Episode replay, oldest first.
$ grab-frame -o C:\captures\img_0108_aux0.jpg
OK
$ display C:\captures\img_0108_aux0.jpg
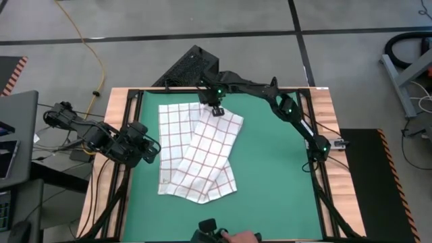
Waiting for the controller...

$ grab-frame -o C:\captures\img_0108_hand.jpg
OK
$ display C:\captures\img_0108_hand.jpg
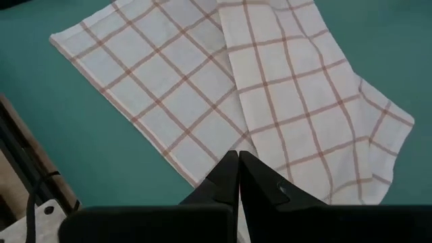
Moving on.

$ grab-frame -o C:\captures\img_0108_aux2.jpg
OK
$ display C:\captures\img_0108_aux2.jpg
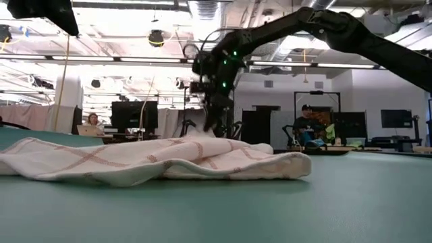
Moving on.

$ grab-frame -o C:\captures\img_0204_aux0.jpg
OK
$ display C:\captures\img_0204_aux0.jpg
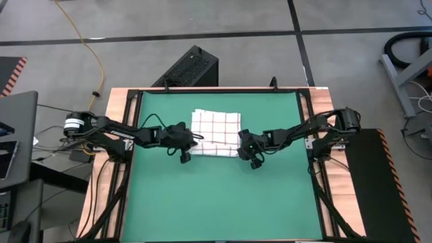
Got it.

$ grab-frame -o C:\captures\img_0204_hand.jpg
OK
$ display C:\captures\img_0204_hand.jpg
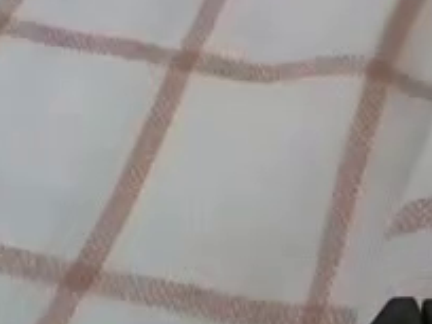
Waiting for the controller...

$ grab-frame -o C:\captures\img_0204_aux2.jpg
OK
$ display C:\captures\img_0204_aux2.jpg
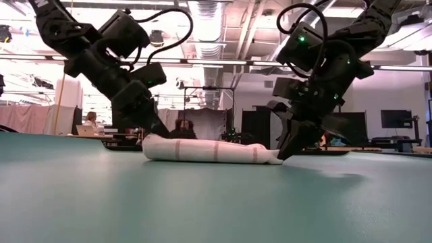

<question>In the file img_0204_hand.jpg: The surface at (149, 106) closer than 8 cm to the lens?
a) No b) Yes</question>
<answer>a</answer>
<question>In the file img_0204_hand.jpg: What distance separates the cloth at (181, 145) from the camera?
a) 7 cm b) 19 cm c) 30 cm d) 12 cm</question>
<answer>b</answer>
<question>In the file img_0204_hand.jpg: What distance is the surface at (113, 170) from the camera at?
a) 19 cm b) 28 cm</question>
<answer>a</answer>
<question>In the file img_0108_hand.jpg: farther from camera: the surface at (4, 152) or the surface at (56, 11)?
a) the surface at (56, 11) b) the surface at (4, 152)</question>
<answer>a</answer>
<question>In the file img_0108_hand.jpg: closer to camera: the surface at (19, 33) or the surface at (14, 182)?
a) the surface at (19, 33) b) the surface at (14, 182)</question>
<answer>b</answer>
